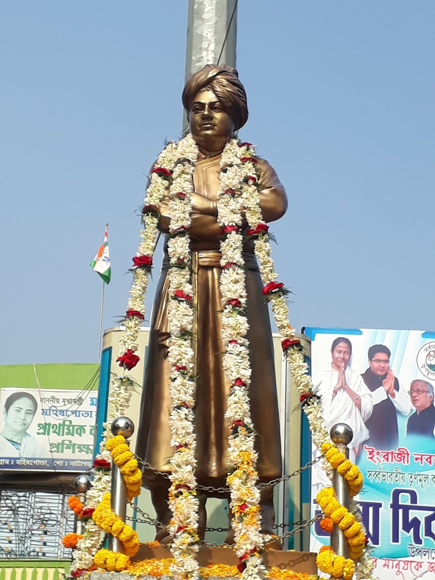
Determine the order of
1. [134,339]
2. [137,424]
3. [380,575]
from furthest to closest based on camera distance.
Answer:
[380,575], [137,424], [134,339]

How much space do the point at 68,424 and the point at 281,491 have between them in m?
10.2

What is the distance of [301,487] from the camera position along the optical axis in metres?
11.2

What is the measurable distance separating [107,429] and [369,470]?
9.25 m

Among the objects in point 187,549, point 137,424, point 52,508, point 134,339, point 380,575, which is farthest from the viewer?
point 52,508

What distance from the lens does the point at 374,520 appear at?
1396 centimetres

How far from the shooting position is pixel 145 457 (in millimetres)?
6078

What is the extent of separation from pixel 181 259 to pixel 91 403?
1441cm

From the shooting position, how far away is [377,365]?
15.2 meters

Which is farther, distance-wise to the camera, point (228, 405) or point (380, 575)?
point (380, 575)

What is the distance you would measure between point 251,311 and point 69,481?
14.5m

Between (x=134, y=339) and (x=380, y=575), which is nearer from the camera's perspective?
(x=134, y=339)

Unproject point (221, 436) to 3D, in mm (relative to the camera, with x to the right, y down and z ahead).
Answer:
(28, 975, 6129)

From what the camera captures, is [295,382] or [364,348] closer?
[295,382]

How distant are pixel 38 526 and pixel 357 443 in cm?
843

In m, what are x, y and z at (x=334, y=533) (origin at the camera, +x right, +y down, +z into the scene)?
(0.70, 1.46, 5.50)

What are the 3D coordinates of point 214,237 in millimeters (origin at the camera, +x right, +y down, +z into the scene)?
(-21, -373, 6465)

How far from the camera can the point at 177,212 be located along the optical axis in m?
6.38

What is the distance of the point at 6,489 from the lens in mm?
20406

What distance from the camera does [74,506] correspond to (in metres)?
5.83

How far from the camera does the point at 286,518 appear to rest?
10.7m

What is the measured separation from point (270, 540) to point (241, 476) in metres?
0.43

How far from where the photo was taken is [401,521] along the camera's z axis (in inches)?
556
